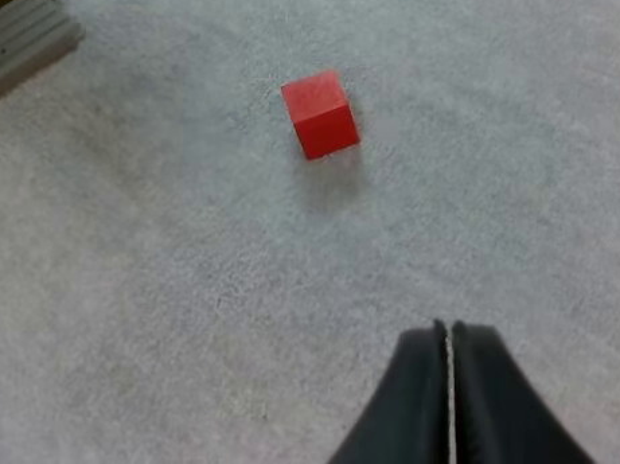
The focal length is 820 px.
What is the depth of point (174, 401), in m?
0.47
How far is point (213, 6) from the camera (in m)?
0.69
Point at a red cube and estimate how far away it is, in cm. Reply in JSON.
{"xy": [315, 100], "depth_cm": 54.6}
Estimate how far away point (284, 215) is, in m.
0.54
